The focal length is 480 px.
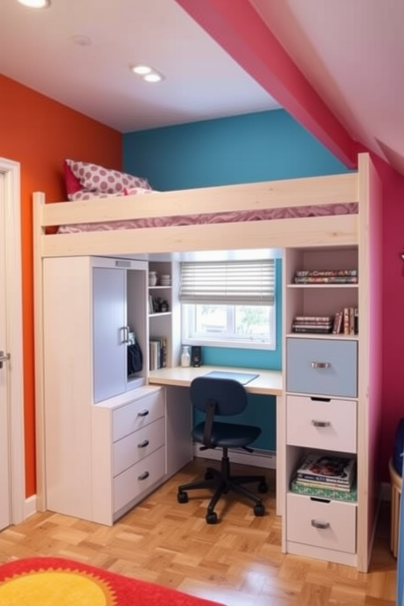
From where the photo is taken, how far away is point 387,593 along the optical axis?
7.34 feet

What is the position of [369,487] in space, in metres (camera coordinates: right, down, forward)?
(0.86, 0.95, 2.49)

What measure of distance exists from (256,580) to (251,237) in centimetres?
170

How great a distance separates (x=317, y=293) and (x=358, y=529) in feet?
4.28

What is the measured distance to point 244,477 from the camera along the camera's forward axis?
3.24 m

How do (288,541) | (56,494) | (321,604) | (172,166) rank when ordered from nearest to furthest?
(321,604)
(288,541)
(56,494)
(172,166)

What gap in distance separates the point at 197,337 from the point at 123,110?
1.80 meters

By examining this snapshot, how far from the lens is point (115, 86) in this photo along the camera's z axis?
304 centimetres

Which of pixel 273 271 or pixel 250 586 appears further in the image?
pixel 273 271

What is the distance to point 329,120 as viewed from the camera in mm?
2402

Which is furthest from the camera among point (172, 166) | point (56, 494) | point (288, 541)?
point (172, 166)

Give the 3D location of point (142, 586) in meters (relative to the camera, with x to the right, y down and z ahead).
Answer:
(-0.20, 0.97, 1.66)

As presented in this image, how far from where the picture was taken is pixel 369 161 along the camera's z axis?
7.57 ft

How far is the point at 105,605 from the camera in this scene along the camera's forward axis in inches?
60.4

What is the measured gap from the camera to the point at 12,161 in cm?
288

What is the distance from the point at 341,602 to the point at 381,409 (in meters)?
1.27

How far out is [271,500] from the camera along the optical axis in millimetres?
3176

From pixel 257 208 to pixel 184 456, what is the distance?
2130 millimetres

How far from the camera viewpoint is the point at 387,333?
310 cm

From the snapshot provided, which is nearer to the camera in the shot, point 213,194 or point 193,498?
point 213,194

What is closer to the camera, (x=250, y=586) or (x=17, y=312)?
(x=250, y=586)

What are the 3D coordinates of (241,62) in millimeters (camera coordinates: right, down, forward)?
(123, -753, 1518)

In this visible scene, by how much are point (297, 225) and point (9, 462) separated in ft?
7.15
